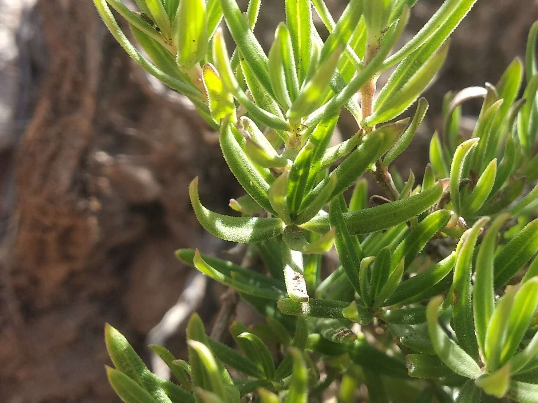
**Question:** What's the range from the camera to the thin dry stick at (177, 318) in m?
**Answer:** 0.16 m

